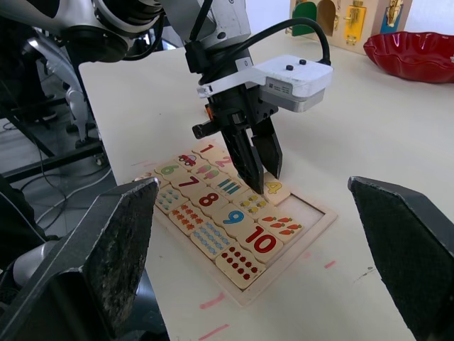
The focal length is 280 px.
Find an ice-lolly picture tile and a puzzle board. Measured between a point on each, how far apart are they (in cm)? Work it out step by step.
Ice-lolly picture tile: pixel (235, 262), depth ≈ 23.0 cm
Puzzle board: pixel (243, 234), depth ≈ 25.1 cm
Offset in the image plane ≈ 2.0 cm
Depth offset = 25.1 − 23.0 = 2.1 cm
Total distance = √(offset in the image plane² + depth offset²) = √(2.0² + 2.1²) = 2.9 cm
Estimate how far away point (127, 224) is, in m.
0.074
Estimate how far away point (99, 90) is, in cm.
55.6
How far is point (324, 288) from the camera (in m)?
0.210
